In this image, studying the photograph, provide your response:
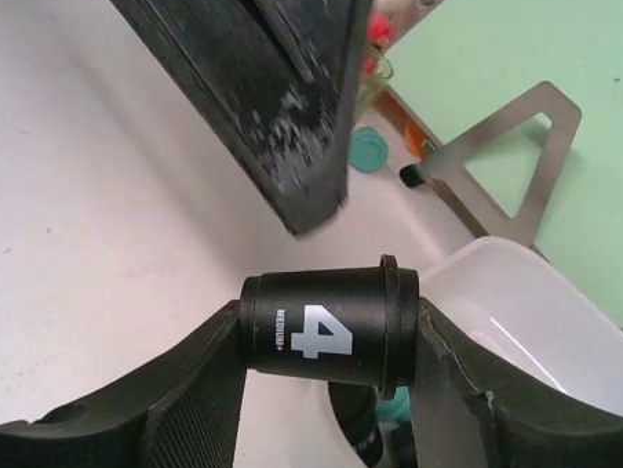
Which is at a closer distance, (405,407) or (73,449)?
(73,449)

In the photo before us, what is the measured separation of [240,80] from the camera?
114mm

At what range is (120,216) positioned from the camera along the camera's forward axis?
13.09 inches

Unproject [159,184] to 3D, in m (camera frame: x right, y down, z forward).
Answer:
(-0.102, -0.033, 0.366)

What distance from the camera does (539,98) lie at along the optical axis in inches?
15.71

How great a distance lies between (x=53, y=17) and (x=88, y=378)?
0.337 m

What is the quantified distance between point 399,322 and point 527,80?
1.317 ft

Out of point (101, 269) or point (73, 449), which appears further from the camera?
point (101, 269)

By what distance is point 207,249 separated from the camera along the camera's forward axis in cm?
34.3

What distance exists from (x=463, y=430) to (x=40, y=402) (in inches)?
8.59

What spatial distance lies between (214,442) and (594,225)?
377 mm

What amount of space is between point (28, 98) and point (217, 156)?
5.20 inches

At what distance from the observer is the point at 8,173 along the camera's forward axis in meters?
0.320

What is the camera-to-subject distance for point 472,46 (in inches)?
19.45

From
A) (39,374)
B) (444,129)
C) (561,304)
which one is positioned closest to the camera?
(39,374)

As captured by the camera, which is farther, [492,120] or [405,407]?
[492,120]

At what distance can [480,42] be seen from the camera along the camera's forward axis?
491mm

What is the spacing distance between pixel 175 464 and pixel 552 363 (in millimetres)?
359

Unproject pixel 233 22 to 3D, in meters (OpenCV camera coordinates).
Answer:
(-0.016, -0.043, 0.112)

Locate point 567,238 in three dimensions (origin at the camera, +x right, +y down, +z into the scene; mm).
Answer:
(195, 3, 405)

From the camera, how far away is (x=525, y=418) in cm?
6.5

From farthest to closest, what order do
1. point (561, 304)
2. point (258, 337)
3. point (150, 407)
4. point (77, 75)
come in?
1. point (77, 75)
2. point (561, 304)
3. point (258, 337)
4. point (150, 407)

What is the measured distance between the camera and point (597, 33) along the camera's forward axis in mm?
442
